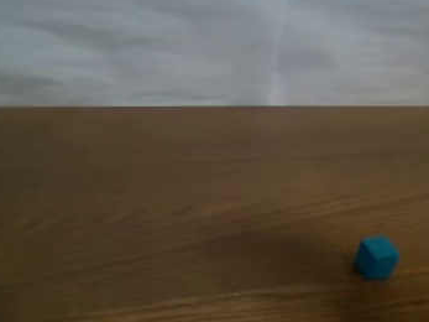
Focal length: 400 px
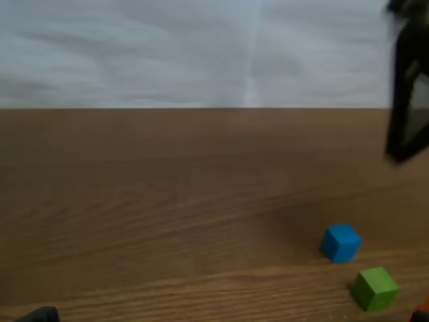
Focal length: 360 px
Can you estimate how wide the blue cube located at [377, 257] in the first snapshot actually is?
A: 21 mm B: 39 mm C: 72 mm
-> B: 39 mm
